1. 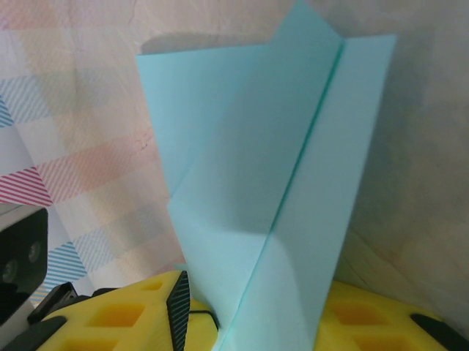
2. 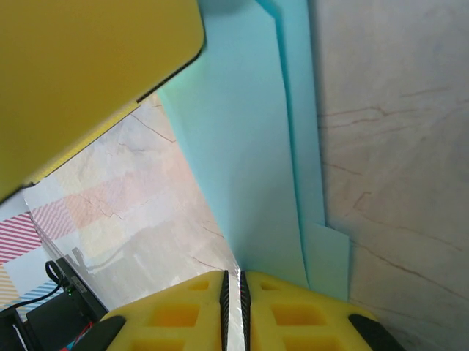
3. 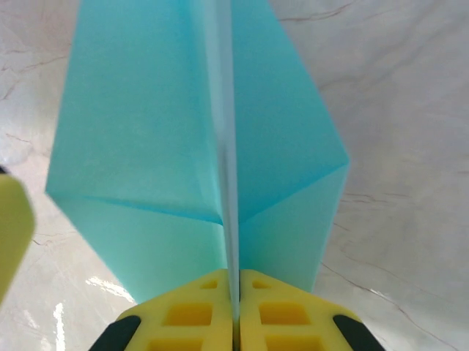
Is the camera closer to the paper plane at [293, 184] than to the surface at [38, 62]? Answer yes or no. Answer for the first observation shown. Yes
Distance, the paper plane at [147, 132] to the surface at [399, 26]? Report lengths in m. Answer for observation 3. 0.077
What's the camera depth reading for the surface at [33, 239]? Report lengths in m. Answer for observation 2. 0.606
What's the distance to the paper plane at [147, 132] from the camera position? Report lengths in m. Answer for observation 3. 0.088
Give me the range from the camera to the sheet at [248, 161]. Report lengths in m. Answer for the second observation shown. 0.072
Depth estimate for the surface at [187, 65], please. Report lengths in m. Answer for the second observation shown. 0.071
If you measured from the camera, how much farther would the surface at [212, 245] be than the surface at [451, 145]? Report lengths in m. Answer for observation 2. 0.061
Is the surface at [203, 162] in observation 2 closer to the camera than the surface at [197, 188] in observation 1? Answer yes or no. Yes
